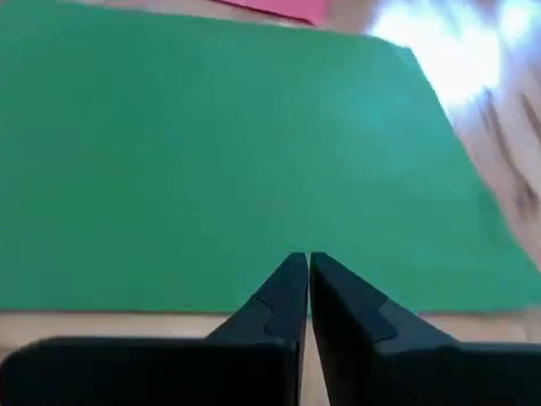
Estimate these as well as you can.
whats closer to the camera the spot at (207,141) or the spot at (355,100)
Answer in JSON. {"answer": "spot at (207,141)"}
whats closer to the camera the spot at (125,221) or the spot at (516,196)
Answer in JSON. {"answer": "spot at (125,221)"}
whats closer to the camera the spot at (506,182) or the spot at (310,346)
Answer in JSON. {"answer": "spot at (310,346)"}
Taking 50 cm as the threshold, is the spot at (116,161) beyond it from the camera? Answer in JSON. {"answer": false}
